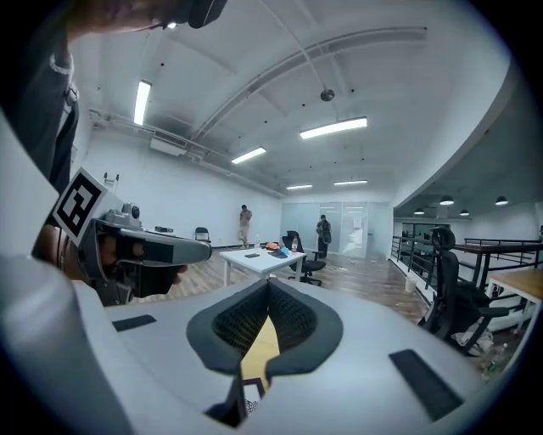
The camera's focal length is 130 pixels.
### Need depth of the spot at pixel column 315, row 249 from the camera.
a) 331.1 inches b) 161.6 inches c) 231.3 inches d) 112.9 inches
c

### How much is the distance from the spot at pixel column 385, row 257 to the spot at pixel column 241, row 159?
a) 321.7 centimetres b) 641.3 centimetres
b

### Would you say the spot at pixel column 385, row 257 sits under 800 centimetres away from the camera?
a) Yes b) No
a

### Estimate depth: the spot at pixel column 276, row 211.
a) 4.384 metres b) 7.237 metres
b

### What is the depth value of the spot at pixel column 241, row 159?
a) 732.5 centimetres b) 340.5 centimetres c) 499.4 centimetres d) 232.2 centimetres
b

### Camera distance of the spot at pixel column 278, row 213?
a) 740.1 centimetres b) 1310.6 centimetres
a

